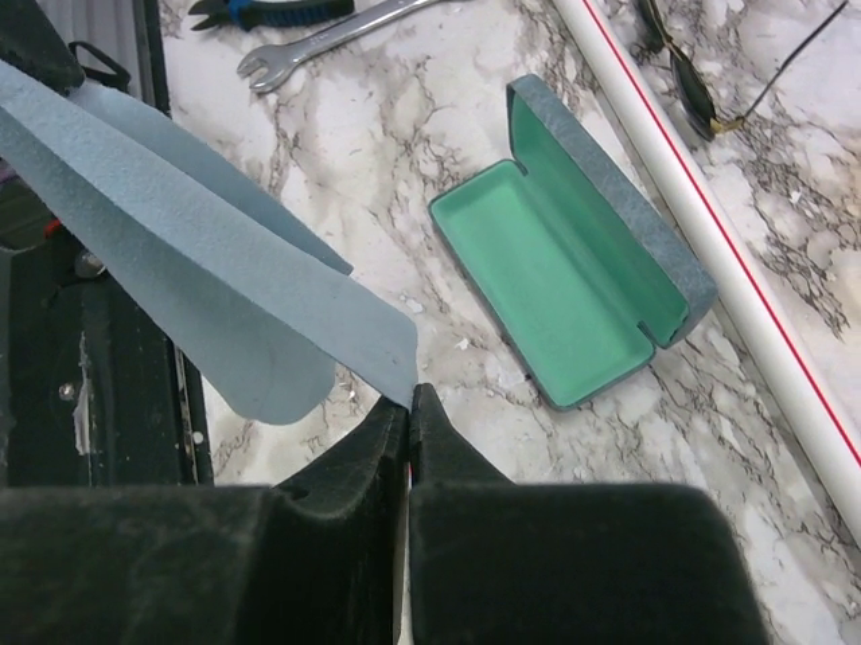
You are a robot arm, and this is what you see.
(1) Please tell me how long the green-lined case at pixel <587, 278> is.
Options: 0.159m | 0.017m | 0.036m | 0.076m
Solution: 0.159m
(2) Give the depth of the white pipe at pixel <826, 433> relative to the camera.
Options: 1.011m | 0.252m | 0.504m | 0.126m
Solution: 0.252m
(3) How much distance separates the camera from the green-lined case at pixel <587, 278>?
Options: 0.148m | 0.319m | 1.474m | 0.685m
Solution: 0.319m
